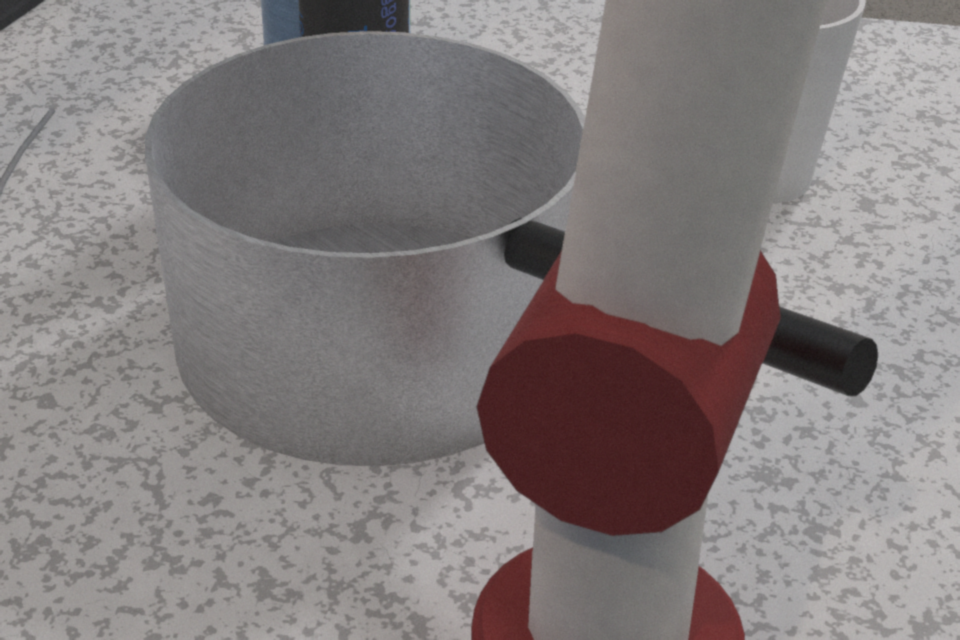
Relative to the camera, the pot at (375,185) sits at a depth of 33.8 inches.
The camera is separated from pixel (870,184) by 36.3 inches.
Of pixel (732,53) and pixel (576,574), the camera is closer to pixel (732,53).
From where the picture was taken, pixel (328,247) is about 33.6 inches away.
